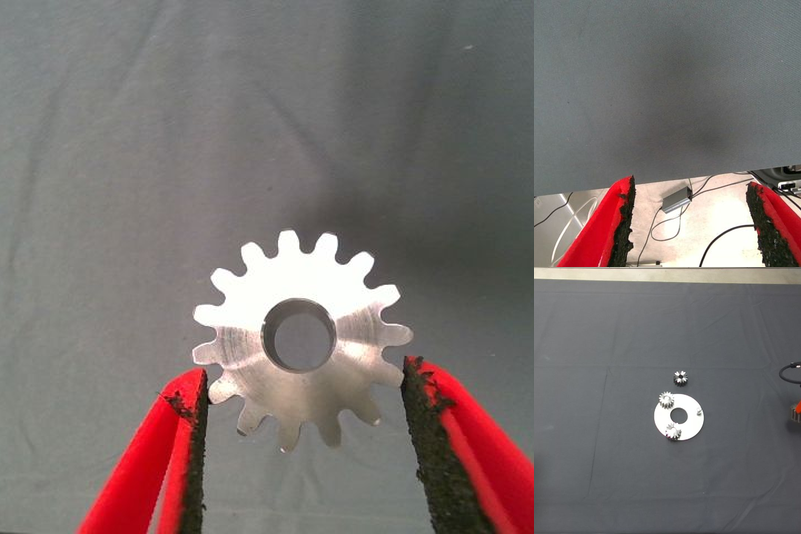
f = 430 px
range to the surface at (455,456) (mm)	68
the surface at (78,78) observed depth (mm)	150
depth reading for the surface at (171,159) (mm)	164
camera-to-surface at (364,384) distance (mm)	88
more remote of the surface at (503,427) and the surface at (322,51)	surface at (503,427)
